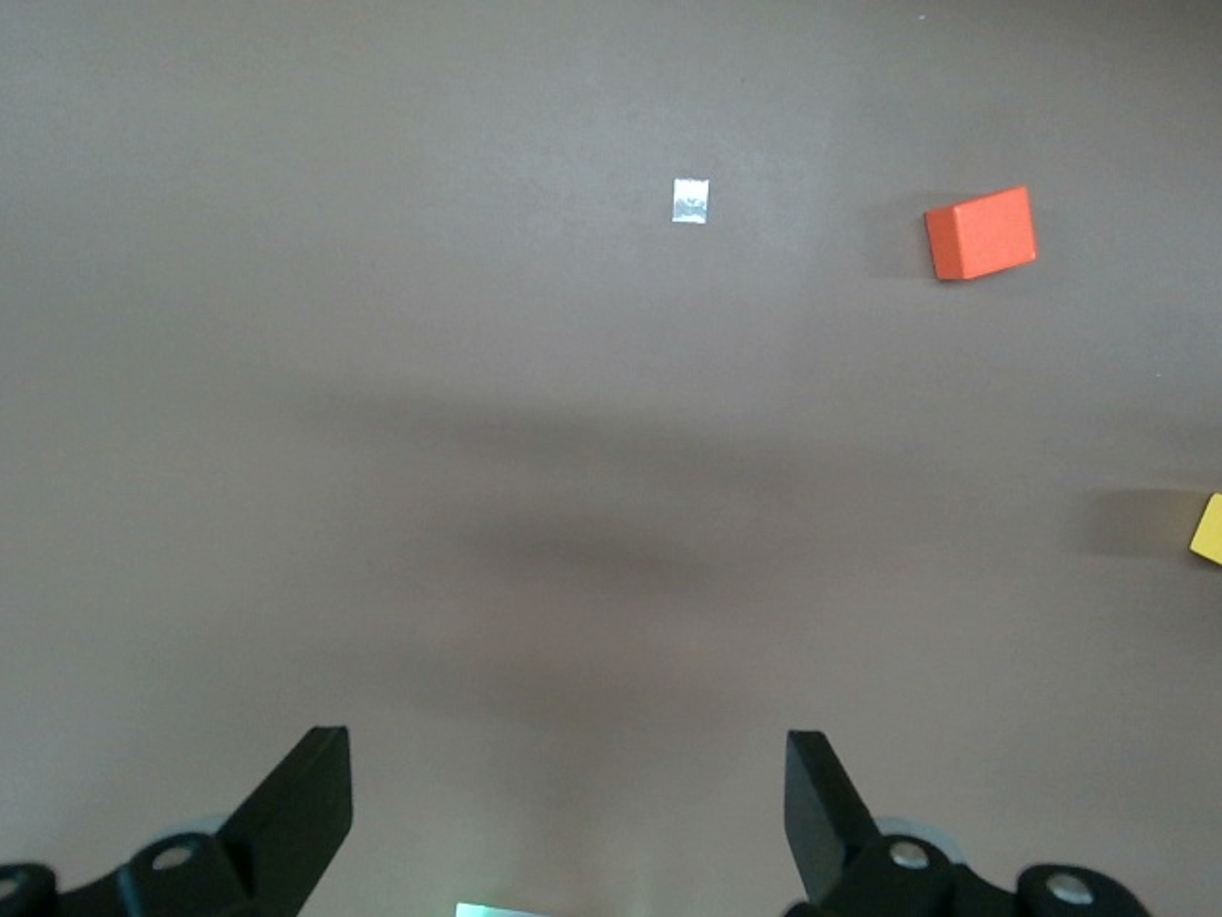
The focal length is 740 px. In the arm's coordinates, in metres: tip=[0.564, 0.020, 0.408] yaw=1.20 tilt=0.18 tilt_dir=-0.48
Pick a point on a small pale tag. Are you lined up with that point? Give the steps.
Small pale tag: pixel (692, 201)
Spot straight below the gripper: (613, 402)
Gap right in the image ≈ 0.058 m
Gap up in the image ≈ 0.145 m
Image right, in the arm's axes = (cos(yaw), sin(yaw)) = (cos(1.20), sin(1.20)) = (0.362, 0.932)
Image up, in the arm's axes = (-sin(yaw), cos(yaw)) = (-0.932, 0.362)
Move = gap right * image right + gap up * image up = 0.058 * (0.362, 0.932) + 0.145 * (-0.932, 0.362) = (-0.114, 0.107) m
New position = tip + move = (0.564, 0.020) + (-0.114, 0.107) = (0.450, 0.127) m
Distance to move = sqrt((-0.114)^2 + 0.107^2) = 0.156 m
Lined up (within 0.02 m)? 0.156 >= 0.02, so no
